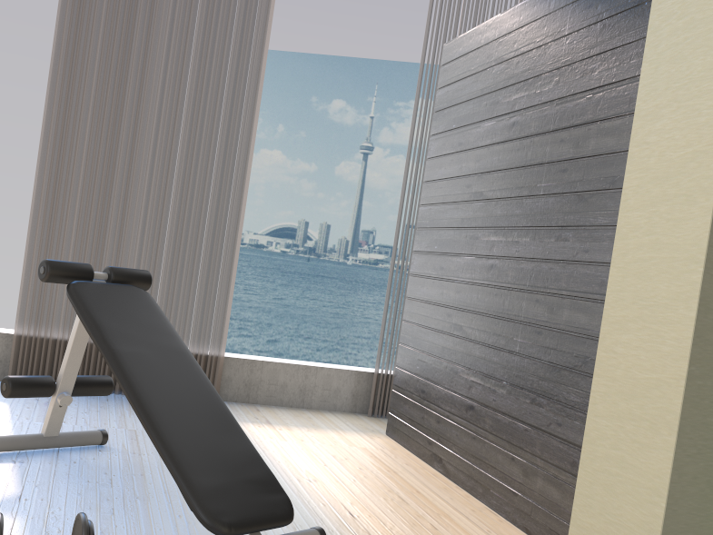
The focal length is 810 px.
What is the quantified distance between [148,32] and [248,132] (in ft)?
2.44

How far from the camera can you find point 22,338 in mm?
4225

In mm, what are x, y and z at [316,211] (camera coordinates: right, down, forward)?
(-1723, -2418, 34748)

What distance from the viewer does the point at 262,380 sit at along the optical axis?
471 centimetres

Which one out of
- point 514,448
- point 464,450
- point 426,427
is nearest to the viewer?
point 514,448

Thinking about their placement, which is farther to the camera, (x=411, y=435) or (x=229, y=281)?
(x=229, y=281)

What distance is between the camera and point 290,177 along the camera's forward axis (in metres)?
35.0

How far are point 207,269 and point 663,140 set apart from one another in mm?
3592

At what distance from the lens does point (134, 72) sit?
4360mm

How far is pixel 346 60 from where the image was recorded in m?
34.7

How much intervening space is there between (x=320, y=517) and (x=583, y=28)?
2050 millimetres

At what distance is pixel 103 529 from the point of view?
2.36 meters

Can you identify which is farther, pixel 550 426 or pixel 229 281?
pixel 229 281

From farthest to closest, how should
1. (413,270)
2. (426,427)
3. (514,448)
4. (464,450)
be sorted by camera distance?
(413,270) → (426,427) → (464,450) → (514,448)

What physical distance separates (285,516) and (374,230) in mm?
31932

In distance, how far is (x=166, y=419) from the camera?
2455 mm

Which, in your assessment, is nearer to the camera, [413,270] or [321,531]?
[321,531]

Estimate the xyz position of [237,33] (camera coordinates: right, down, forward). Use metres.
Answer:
(-0.67, -1.31, 4.54)

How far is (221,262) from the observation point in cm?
458

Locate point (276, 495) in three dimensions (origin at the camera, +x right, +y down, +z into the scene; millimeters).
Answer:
(-243, 694, 2430)

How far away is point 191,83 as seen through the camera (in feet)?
14.6

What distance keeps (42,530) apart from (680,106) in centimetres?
202

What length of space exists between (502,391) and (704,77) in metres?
2.28
